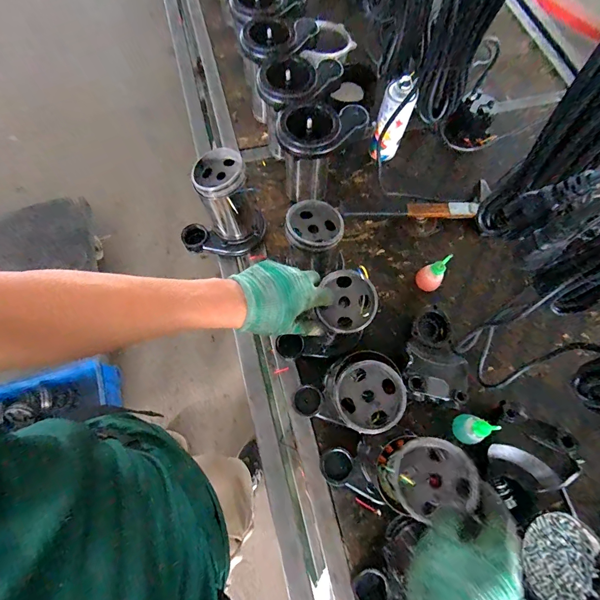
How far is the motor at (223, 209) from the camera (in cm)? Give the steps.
Opposite edges: (225, 147), (225, 257)
True size: about 21.0 cm
Apparent size = 257 - 147 = 110 px
Focal length: about 350 px
Distance = focal length * true size / apparent size = 350 * 21.0 / 110 = 66.8 cm
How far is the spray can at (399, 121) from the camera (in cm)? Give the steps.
Opposite edges: (408, 74), (382, 162)
True size: about 19.9 cm
Apparent size = sqrt((408 - 382)^2 + (162 - 74)^2) = 92 px
Distance = focal length * true size / apparent size = 350 * 19.9 / 92 = 75.7 cm
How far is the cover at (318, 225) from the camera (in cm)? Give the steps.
Opposite edges: (284, 225), (344, 225)
True size: about 9.5 cm
Apparent size = 344 - 284 = 60 px
Distance = focal length * true size / apparent size = 350 * 9.5 / 60 = 55.4 cm
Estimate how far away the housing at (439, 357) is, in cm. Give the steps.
Opposite edges: (435, 307), (434, 402)
True size: about 17.2 cm
Apparent size = sqrt((435 - 434)^2 + (402 - 307)^2) = 95 px
Distance = focal length * true size / apparent size = 350 * 17.2 / 95 = 63.4 cm
